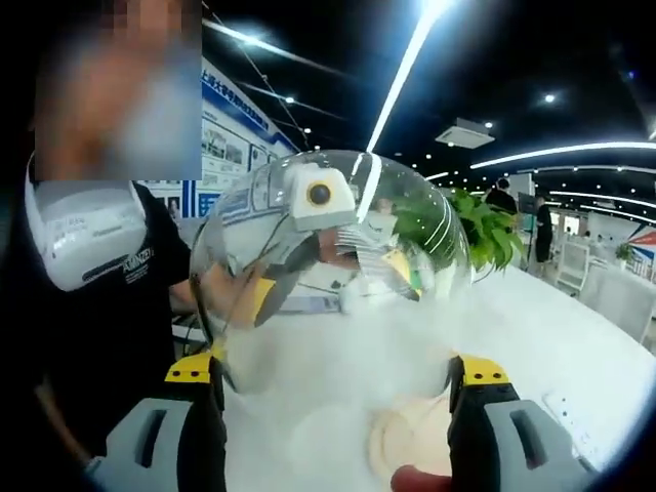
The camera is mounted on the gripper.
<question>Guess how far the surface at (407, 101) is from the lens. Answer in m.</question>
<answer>Approx. 2.786m.</answer>
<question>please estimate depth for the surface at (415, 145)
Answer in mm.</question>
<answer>Approx. 4294mm.</answer>
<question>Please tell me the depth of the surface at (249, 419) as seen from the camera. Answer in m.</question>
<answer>Approx. 0.195m.</answer>
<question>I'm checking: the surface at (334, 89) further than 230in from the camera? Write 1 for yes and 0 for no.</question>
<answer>0</answer>
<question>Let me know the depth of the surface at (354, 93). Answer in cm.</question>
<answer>Approx. 273.6cm.</answer>
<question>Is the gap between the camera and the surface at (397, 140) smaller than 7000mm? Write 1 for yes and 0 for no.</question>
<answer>1</answer>
